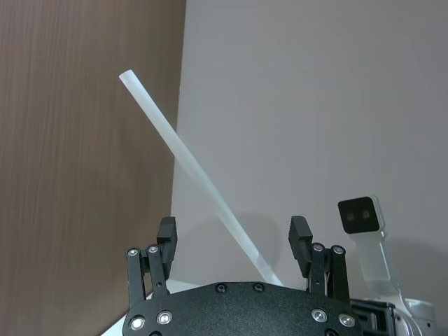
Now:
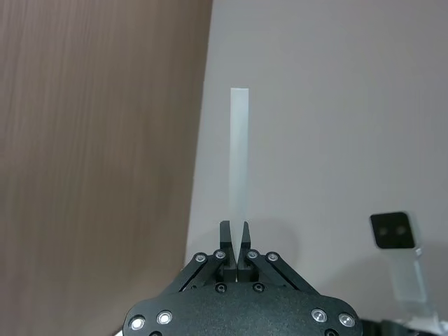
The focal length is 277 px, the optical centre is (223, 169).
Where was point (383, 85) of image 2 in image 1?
[354, 80]
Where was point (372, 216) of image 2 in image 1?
[339, 203]
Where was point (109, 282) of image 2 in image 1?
[90, 283]
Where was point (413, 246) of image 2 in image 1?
[377, 228]
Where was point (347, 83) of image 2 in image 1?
[320, 79]
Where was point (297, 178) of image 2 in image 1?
[276, 173]
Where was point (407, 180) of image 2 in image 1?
[380, 171]
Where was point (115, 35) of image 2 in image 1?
[87, 34]
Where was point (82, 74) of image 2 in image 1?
[53, 73]
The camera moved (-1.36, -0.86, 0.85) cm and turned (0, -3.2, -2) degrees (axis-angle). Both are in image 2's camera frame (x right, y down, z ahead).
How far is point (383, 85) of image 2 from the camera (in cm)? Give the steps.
Same point in image 1: (354, 80)
Lens distortion: small
Corrected for the turn = (354, 80) rotated by (0, 3.2, 2) degrees = (377, 82)
Parallax in x = 377 - 383 = -6 px, too small to triangulate
Depth ~ 72.4 cm
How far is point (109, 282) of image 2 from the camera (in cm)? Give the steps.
Same point in image 1: (90, 283)
Lens distortion: small
Corrected for the turn = (90, 283) rotated by (0, 3.2, 2) degrees = (105, 276)
Parallax in y = 276 - 282 = -6 px, too small to triangulate
Depth ~ 53.0 cm
